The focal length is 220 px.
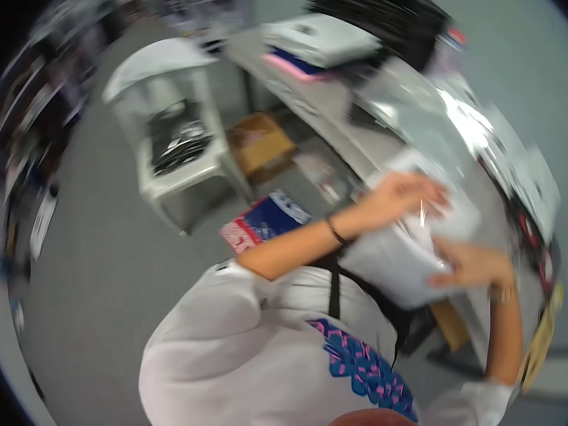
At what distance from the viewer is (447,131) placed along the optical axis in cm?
42.8

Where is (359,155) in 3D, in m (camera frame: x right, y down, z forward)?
(0.173, -0.136, 0.474)

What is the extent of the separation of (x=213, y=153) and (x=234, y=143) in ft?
1.089

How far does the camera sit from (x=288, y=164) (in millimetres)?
1121

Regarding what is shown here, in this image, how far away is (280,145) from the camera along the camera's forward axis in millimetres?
1046

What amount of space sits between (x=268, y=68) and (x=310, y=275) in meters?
0.620

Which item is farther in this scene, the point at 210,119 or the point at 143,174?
the point at 210,119

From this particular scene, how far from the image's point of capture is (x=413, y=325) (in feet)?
2.483

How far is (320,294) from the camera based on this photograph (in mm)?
423

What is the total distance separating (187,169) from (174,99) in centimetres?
36.6

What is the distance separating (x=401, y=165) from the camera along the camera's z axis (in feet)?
1.347

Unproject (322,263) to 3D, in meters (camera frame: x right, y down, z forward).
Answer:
(0.086, 0.113, 0.476)

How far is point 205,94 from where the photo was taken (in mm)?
800

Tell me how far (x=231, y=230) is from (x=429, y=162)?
2.873 feet

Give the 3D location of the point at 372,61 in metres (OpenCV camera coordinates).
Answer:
(0.227, -0.415, 0.447)

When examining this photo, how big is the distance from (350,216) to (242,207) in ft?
3.003

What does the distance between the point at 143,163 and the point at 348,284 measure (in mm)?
822

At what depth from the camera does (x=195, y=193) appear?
41.85 inches

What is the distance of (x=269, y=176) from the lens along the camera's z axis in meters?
1.103
